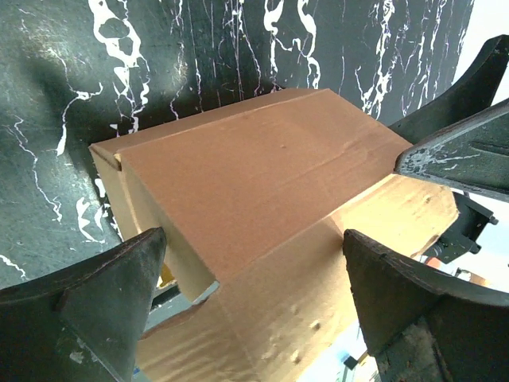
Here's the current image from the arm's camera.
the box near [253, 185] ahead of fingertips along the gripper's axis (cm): 2
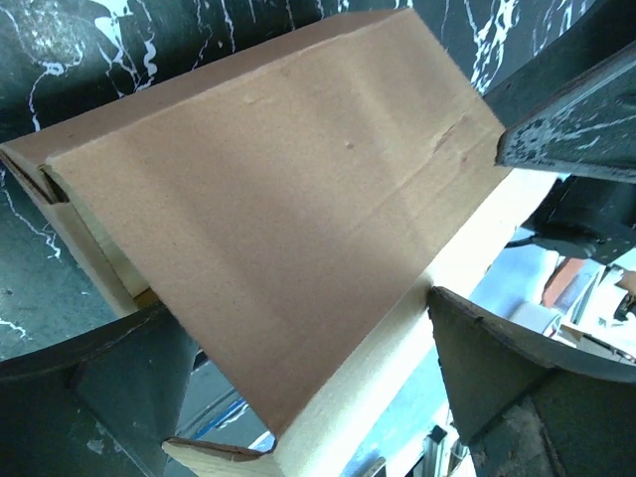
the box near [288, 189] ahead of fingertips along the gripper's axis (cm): 1
